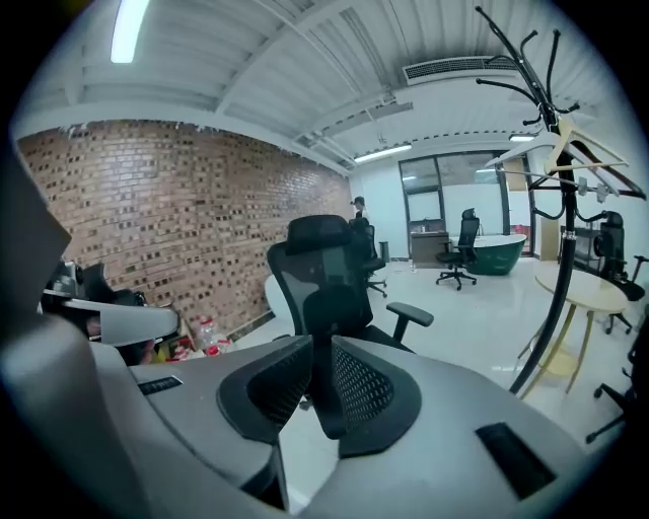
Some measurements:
* **the surface at column 418, row 265 rearward offset from the surface at column 273, row 322:** 1.91 meters
* **depth offset the surface at column 422, row 169 relative to the surface at column 337, row 119:** 2.32 meters
* **estimated depth of the surface at column 338, row 298:** 1.04 meters
* **depth difference (the surface at column 375, row 196 farther than the surface at column 306, row 187):** 2.27 meters
* **real distance the surface at column 375, row 196 to the surface at column 337, row 119:** 3.96 meters
* **line length the surface at column 422, row 169 to the surface at column 306, row 187:** 4.91 meters
